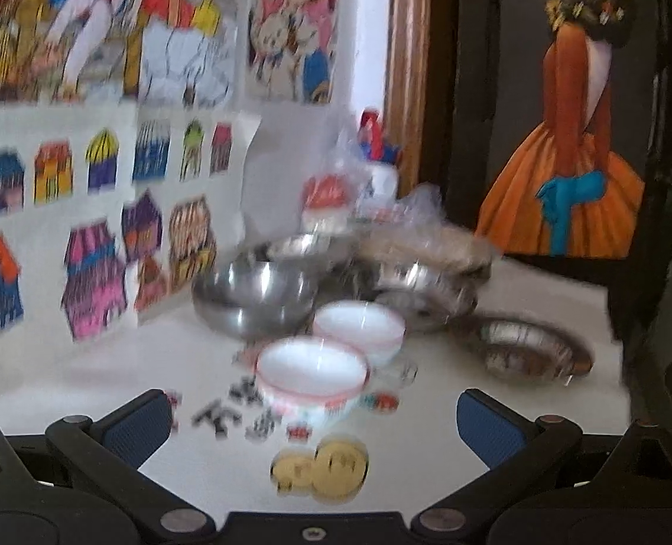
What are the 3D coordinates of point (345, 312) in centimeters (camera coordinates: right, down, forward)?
(0.9, 4.0, 43.6)

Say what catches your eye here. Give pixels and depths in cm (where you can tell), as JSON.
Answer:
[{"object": "shallow steel plate", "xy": [531, 353], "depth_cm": 44.5}, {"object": "wider steel basin", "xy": [419, 291], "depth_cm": 55.3}, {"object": "deep steel bowl", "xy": [253, 297]}, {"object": "white cloth", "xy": [168, 382]}, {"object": "bottle", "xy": [383, 170], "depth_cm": 73.8}]

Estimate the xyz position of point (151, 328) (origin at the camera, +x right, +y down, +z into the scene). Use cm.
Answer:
(-19.1, 5.7, 42.8)

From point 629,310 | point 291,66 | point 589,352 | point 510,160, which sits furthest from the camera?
point 629,310

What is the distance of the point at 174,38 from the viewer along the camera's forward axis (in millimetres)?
391

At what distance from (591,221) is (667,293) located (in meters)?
0.719

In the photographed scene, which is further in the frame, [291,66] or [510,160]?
[510,160]

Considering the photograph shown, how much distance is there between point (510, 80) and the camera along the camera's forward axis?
93.9 centimetres

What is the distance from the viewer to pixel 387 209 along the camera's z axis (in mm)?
683

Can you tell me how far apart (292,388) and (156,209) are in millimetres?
239

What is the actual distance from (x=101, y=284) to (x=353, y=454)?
0.913 ft

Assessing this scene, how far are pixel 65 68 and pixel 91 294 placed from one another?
21.0 cm

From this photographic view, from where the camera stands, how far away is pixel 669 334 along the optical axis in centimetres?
134.8

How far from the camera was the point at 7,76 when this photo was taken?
24.2cm

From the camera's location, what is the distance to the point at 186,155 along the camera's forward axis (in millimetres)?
455

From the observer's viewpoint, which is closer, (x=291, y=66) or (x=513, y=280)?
(x=291, y=66)

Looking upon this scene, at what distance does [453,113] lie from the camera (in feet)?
3.122

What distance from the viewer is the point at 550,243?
1.119 m
